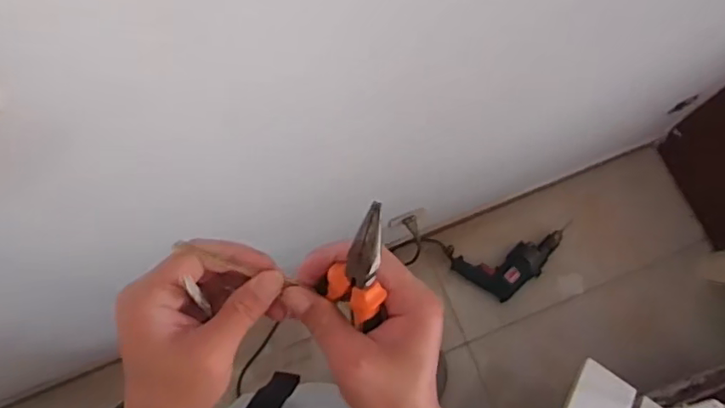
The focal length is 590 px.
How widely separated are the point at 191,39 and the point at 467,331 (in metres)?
1.083

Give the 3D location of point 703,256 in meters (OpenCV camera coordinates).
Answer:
(0.975, 0.149, 1.655)

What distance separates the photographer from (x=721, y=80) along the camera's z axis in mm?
1345

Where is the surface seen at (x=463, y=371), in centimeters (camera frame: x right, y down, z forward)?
(27.4, 45.4, 160.4)

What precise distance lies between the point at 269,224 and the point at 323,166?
165 mm

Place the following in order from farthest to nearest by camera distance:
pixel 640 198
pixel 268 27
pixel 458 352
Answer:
pixel 640 198
pixel 458 352
pixel 268 27

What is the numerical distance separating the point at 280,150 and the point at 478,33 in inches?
19.12

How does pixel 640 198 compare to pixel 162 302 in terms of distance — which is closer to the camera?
pixel 162 302

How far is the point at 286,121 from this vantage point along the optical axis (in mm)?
1170

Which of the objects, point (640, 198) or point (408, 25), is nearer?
point (408, 25)

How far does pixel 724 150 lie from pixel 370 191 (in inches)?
36.30

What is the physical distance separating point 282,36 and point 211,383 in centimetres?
86.7

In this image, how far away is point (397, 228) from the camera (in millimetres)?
1332

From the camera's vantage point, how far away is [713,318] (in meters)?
1.459

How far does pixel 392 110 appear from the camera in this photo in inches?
49.95

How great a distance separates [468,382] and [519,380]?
7.70 inches

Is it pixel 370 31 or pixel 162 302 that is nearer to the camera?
pixel 162 302

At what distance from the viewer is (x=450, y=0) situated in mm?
1206

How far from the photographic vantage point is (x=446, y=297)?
162.6 centimetres

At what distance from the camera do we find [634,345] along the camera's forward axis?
154.8 cm

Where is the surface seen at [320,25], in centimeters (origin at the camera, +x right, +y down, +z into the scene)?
(-8.3, -35.1, 114.1)

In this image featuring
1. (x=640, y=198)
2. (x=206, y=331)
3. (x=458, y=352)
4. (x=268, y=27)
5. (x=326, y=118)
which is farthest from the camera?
(x=640, y=198)

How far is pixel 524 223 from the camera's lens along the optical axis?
5.270 feet
